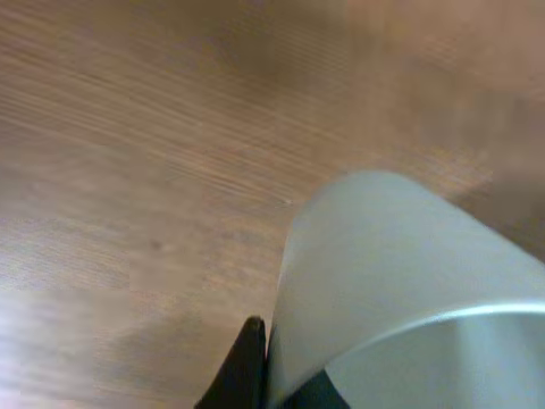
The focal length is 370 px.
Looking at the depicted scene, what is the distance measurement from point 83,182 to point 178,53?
8.6cm

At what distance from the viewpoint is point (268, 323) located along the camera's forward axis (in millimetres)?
231

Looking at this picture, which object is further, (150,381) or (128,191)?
(150,381)

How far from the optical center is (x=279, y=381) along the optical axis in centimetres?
6.4

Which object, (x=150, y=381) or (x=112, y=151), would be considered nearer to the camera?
(x=112, y=151)

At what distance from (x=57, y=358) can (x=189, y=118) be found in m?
0.17

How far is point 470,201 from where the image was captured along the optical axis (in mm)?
221

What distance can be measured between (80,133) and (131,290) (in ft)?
0.30

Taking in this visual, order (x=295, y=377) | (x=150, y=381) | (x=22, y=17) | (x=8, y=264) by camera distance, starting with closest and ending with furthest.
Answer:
(x=295, y=377) → (x=22, y=17) → (x=8, y=264) → (x=150, y=381)

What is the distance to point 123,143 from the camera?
7.75 inches

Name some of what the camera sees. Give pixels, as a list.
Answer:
- pale cup [412,284]

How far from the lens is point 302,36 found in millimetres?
190

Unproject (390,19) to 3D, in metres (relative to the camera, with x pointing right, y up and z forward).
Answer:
(0.062, 0.097, 0.192)

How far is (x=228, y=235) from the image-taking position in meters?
0.21

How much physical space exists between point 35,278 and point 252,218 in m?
0.13

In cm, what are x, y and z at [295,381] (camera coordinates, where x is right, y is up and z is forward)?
(0.4, -3.0, 6.2)

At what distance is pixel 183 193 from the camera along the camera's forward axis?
20.6cm

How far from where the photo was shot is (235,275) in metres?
0.22
